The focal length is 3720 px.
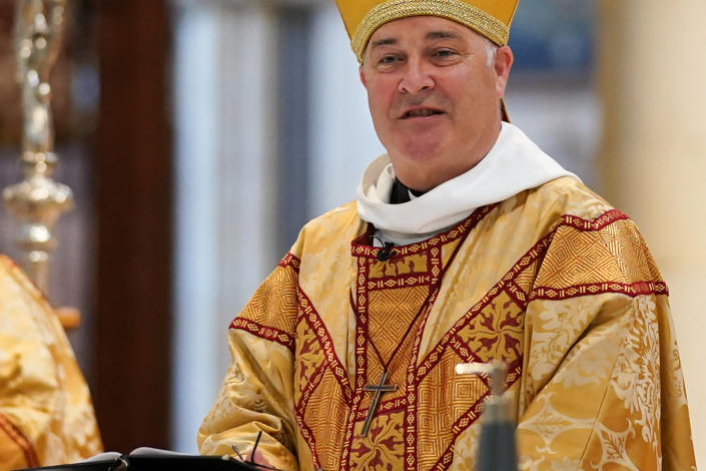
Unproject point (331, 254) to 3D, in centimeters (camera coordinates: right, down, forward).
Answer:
(-4, 3, 702)

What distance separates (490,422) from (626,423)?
163 centimetres

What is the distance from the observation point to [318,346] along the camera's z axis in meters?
6.76

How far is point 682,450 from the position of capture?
243 inches

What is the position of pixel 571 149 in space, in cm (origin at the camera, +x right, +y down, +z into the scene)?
(140, -55, 2379)

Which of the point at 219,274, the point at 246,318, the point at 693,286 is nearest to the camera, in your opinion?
the point at 246,318

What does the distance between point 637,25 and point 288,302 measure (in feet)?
10.0

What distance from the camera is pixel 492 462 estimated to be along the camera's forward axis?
4.22 metres

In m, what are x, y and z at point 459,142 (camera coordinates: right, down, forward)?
(0.19, -0.16, 6.58)

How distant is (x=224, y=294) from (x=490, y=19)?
641 inches

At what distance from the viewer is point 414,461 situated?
6.34 metres

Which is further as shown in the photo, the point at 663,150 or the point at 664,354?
the point at 663,150

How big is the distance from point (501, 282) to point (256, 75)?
1745 centimetres

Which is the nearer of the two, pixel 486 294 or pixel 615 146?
pixel 486 294

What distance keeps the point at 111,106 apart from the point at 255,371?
1209 cm

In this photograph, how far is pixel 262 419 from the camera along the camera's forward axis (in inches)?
266

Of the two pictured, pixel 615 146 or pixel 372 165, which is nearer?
pixel 372 165

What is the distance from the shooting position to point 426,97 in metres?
6.56

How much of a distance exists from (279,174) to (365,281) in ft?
55.5

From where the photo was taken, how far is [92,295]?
18.8 meters

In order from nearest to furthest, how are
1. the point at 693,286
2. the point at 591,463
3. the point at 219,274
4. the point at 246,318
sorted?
the point at 591,463, the point at 246,318, the point at 693,286, the point at 219,274

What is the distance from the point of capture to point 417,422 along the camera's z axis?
6.38m

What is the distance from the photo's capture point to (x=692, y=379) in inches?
375
